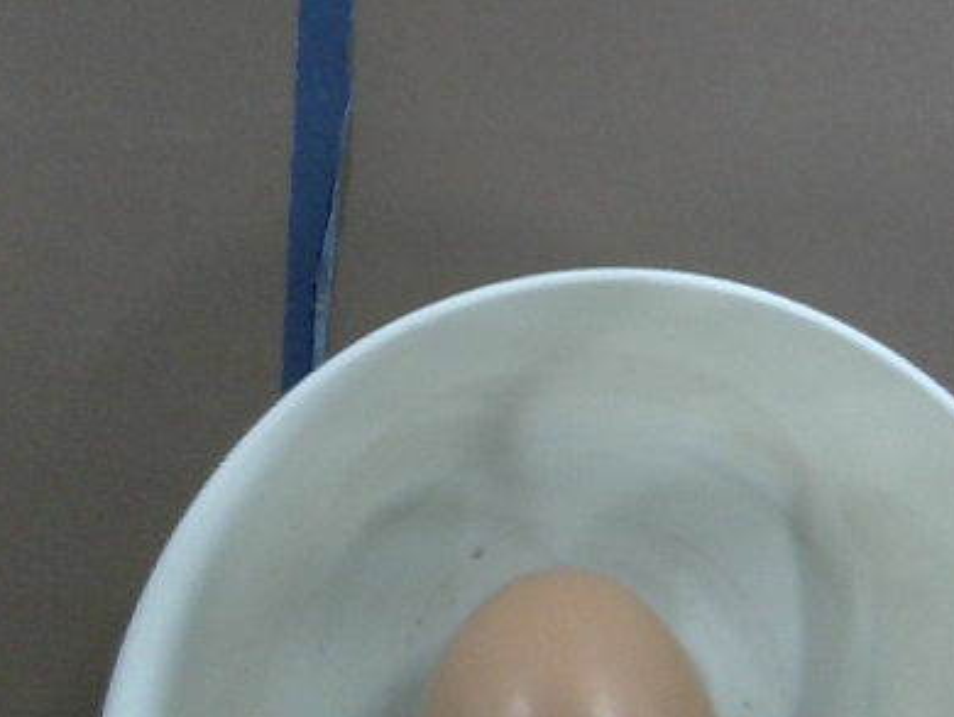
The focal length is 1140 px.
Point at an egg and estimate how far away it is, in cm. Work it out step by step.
Location: (568, 688)
Edge pixels: (436, 675), (700, 675)
Size in pixels = 700 - 436 = 264 px
Physical size ≈ 3.6 cm
Depth = focal length * physical size / size in pixels = 1140 * 3.6 / 264 = 15.5 cm
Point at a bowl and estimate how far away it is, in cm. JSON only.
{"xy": [302, 586], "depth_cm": 15.9}
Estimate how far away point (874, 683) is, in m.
0.163
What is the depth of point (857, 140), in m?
0.198
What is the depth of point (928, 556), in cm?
15.3
